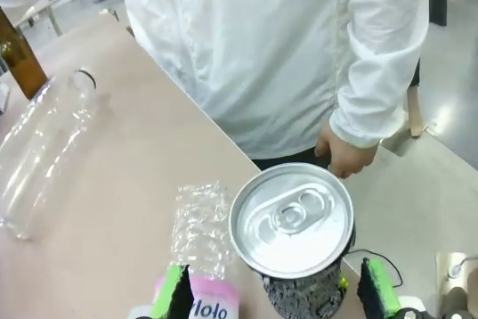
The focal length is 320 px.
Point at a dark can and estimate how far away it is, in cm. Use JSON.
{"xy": [291, 223], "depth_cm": 13.0}
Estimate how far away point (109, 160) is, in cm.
32.3
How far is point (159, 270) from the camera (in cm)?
23.8
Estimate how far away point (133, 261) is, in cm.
24.4
